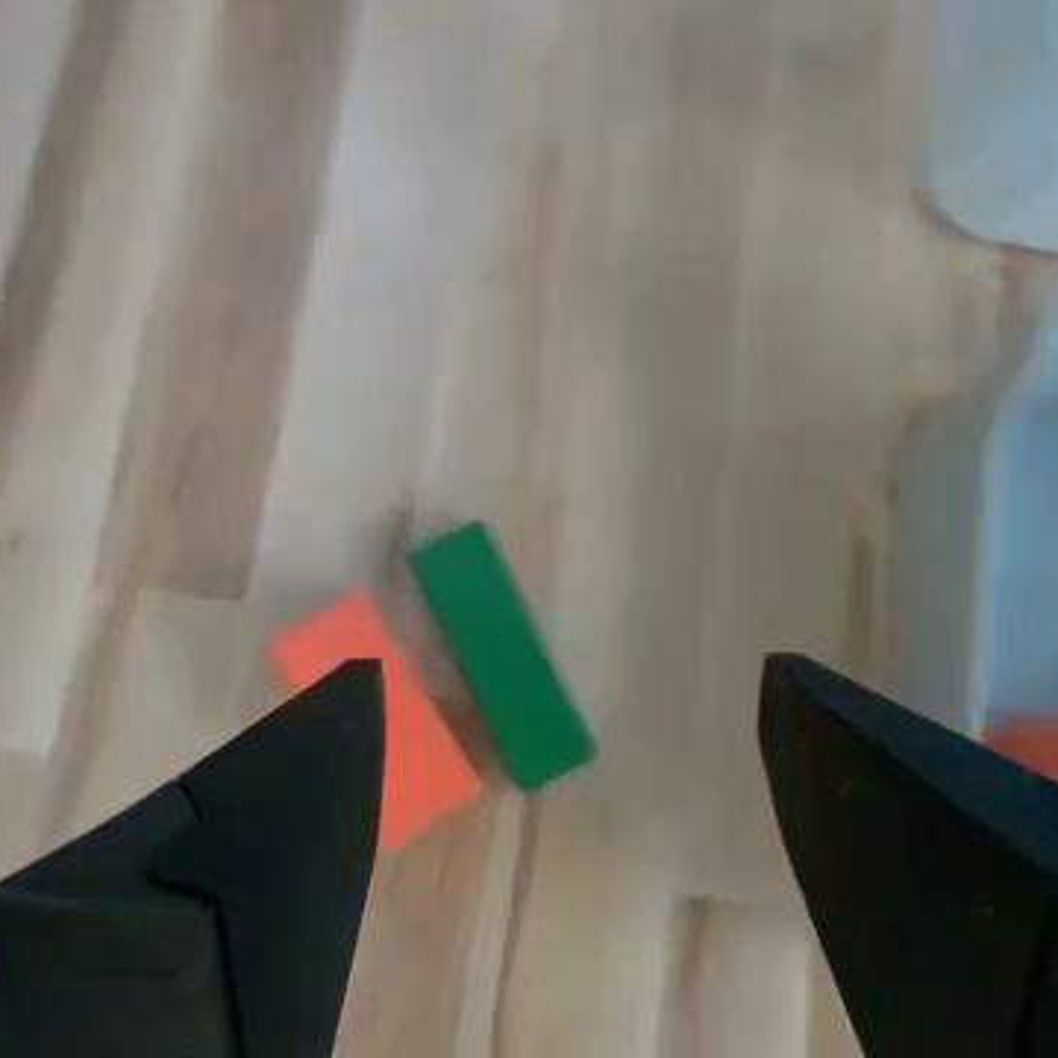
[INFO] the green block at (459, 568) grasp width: 0.9 inches
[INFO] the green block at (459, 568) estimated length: 2.9 inches
